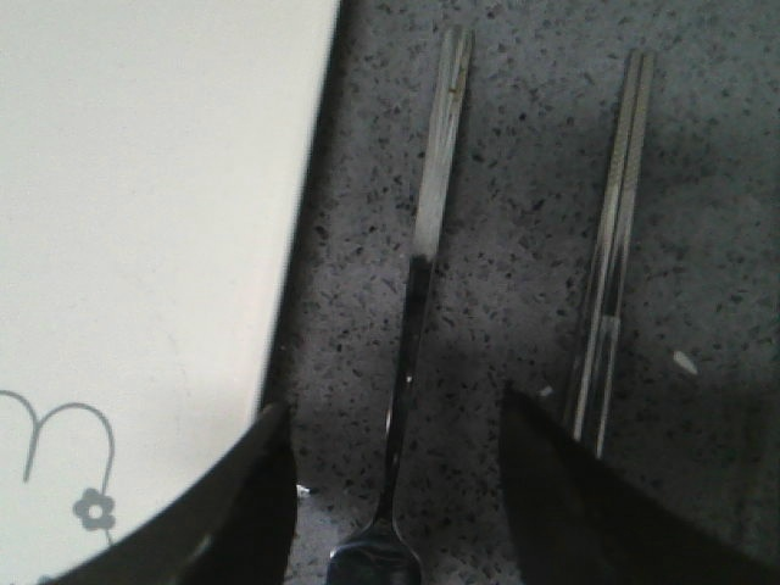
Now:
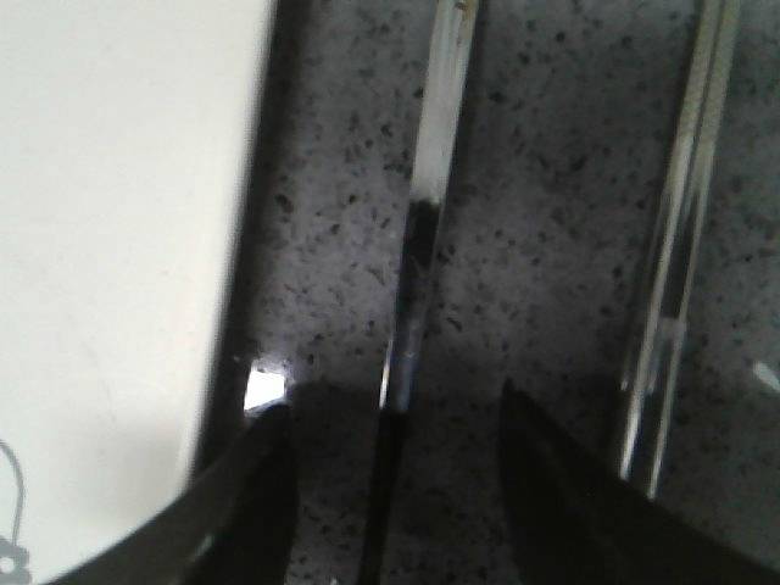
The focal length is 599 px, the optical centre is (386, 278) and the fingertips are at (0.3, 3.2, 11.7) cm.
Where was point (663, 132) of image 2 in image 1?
[599, 183]
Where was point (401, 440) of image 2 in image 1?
[408, 412]
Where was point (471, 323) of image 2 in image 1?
[461, 321]
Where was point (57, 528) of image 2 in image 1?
[139, 481]
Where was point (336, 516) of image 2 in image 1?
[357, 472]
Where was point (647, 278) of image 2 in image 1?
[591, 288]
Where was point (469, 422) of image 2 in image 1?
[460, 397]
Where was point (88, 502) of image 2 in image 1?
[165, 460]
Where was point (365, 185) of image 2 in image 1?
[381, 219]
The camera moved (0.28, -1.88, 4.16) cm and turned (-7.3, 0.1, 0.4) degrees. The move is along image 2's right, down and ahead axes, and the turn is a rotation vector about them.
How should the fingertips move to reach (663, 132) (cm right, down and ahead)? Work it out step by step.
Match in image 1: (599, 183)
Lens distortion: small
Without the rotation = (599, 183) rotated by (7.3, -0.1, -0.4) degrees = (603, 101)
Parallax in x = 603 - 663 = -60 px
Pixels from centre = 603 - 386 = 217 px
Depth = (focal length * move right - pixels from centre * move ahead) / parallax = (599 * 0.28 - 217 * 4.16) / (-60) = (167.72 - 902.72) / (-60) = -735 / (-60) = 12.2 cm
Right of the camera = (x - centre x) * depth / focal length = (663 - 386) * 12.2 / 599 = 5.6 cm
Down from the camera = (y - centre y) * depth / focal length = (132 - 278) * 12.2 / 599 = -3.0 cm
From the fingertips = (right, down, depth) - fingertips = (5.6, -3.0, 12.2) - (0.3, 3.2, 11.7) = (5.3, -6.2, 0.5) cm
Is that point where the fingertips would close? no
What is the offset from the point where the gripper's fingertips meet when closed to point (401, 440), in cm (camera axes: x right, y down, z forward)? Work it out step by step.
Match in image 1: (408, 412)
Lens distortion: small
Without the rotation = (408, 412) rotated by (7.3, -0.1, -0.4) degrees = (407, 334)
Parallax in y = 334 - 440 = -106 px
Pixels from centre = 334 - 278 = 56 px
Depth = (focal length * move down - pixels from centre * move ahead) / parallax = (599 * (-1.88) - 56 * 4.16) / (-106) = (-1126.12 - 232.96) / (-106) = -1359.08 / (-106) = 12.8 cm
Right of the camera = (x - centre x) * depth / focal length = (401 - 386) * 12.8 / 599 = 0.3 cm
Down from the camera = (y - centre y) * depth / focal length = (440 - 278) * 12.8 / 599 = 3.5 cm
From the fingertips = (right, down, depth) - fingertips = (0.3, 3.5, 12.8) - (0.3, 3.2, 11.7) = (0.0, 0.3, 1.1) cm
Is that point where the fingertips would close? maybe
